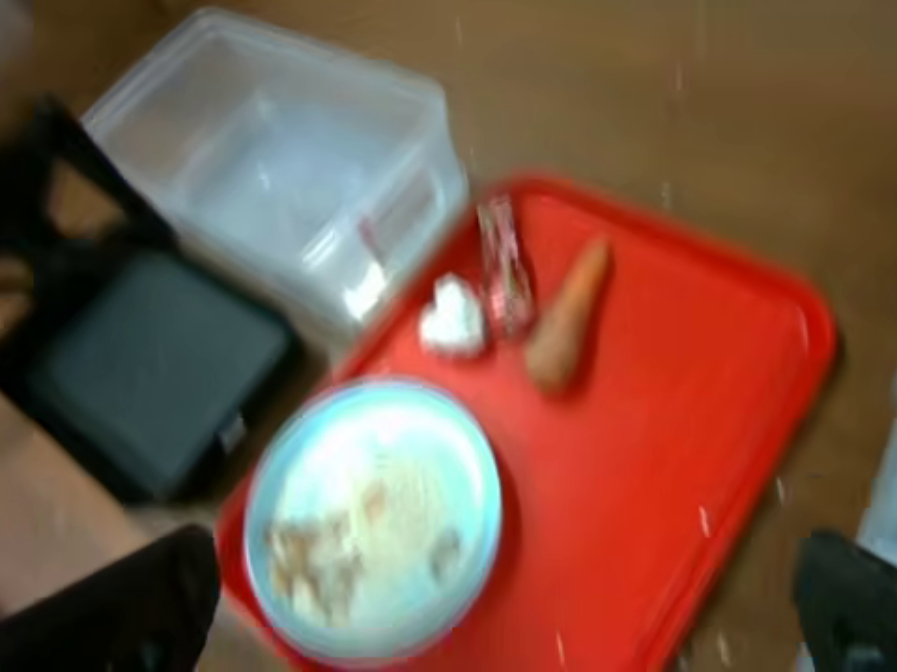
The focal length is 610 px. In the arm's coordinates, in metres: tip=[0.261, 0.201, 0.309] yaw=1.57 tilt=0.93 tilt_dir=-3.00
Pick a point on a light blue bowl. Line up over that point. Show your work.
Light blue bowl: pixel (389, 411)
Going straight down, the gripper lands at: (601, 633)
Gap right in the picture ≈ -0.149 m
Gap up in the picture ≈ 0.150 m
Picture right, in the arm's axes = (cos(yaw), sin(yaw)) = (cos(1.57), sin(1.57)) = (0.001, 1.000)
Picture up, in the arm's axes = (-sin(yaw), cos(yaw)) = (-1.000, 0.001)
Move = gap right × picture right + gap up × picture up = -0.149 × (0.001, 1.000) + 0.150 × (-1.000, 0.001) = (-0.150, -0.149) m
Target = tip + move = (0.261, 0.201) + (-0.150, -0.149) = (0.111, 0.052) m
Distance to move = √((-0.150)² + (-0.149)²) = 0.211 m
Lined up before the move (within 0.02 m)? 0.211 ≥ 0.02, so no
